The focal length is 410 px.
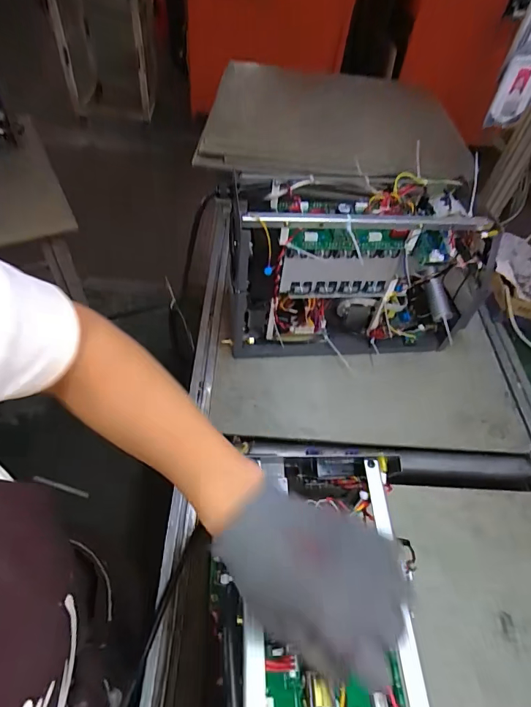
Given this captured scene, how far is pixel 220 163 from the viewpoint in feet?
3.349

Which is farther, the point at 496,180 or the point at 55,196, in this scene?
the point at 55,196

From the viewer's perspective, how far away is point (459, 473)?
743mm

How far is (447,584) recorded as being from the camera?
0.602 m

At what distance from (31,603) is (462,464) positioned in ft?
2.401

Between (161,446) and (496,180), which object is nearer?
(161,446)

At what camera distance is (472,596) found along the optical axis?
1.957 feet

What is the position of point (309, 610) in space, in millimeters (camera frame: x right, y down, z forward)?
(25, 148, 235)

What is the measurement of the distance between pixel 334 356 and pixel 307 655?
634mm

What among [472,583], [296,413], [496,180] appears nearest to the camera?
[472,583]

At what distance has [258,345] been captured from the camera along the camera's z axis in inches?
32.72

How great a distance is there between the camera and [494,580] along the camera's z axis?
615 millimetres

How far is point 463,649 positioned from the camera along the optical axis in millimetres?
553

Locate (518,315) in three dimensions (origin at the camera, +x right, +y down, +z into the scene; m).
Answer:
(0.574, -0.085, 0.926)

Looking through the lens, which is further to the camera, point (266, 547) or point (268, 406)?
point (268, 406)

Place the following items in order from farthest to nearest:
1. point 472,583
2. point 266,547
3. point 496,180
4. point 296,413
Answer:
point 496,180 > point 296,413 > point 472,583 > point 266,547

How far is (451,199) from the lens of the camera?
0.777m

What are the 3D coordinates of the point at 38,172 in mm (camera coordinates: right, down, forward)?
(-755, -602, 1359)

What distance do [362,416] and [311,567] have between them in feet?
1.823

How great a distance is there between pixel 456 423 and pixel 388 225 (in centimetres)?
40.5

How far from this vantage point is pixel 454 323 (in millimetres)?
829

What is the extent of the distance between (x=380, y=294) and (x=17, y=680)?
0.729m
